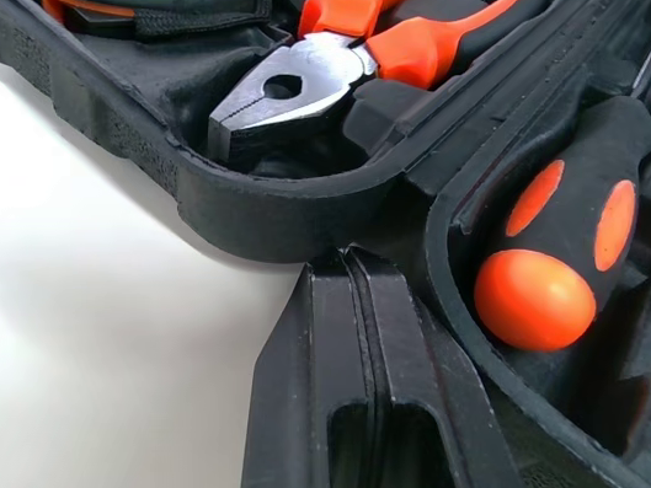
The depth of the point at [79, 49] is 0.086 meters.
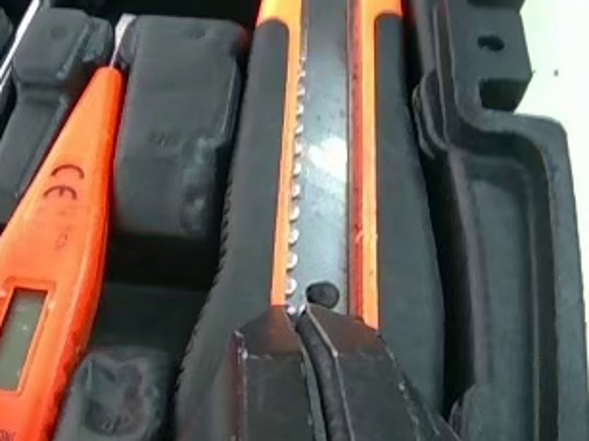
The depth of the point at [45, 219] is 0.118 meters.
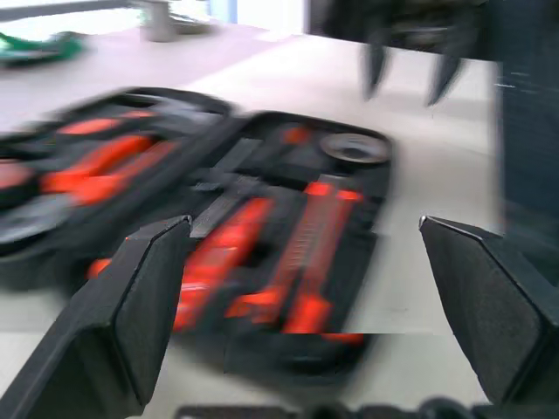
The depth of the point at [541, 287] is 0.063 meters.
